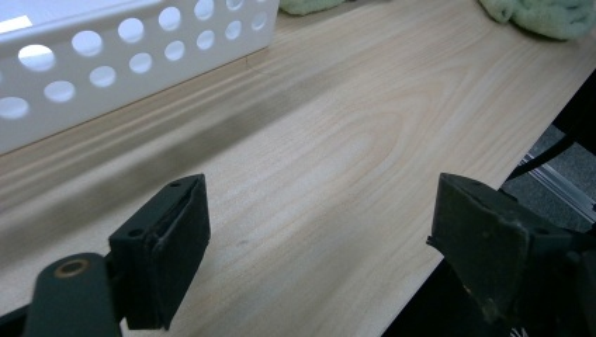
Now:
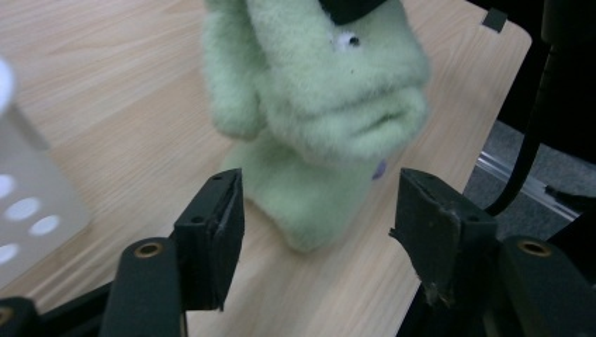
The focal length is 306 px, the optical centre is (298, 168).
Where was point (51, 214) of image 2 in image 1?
[266, 11]
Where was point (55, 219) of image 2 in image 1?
[263, 20]
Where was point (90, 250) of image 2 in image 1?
[269, 63]
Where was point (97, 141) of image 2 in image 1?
out of view
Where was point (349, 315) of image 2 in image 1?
[468, 155]
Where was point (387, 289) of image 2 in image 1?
[499, 149]
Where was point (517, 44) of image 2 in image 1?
out of view
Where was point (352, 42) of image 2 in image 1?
out of view
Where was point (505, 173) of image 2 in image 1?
[551, 182]
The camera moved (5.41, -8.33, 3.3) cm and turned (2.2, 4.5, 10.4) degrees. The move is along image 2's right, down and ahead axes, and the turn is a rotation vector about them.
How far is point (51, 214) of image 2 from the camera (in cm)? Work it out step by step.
Same point in image 1: (266, 11)
Lens distortion: small
Corrected for the turn = (266, 11) rotated by (-2.2, -4.5, -10.4) degrees = (216, 34)
Disparity in y = 34 − 214 = -180 px
Pixels from centre = 34 − 168 = -134 px
Depth = (focal length × move down − pixels from centre × move ahead) / disparity = (306 × (-8.33) − (-134) × 3.3) / (-180) = (-2548.98 − (-442.2)) / (-180) = -2106.78 / (-180) = 11.7 cm
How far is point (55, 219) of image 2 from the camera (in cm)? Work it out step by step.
Same point in image 1: (263, 20)
Lens distortion: small
Corrected for the turn = (263, 20) rotated by (-2.2, -4.5, -10.4) degrees = (214, 43)
Disparity in y = 43 − 219 = -176 px
Pixels from centre = 43 − 168 = -125 px
Depth = (focal length × move down − pixels from centre × move ahead) / disparity = (306 × (-8.33) − (-125) × 3.3) / (-176) = (-2548.98 − (-412.5)) / (-176) = -2136.48 / (-176) = 12.1 cm
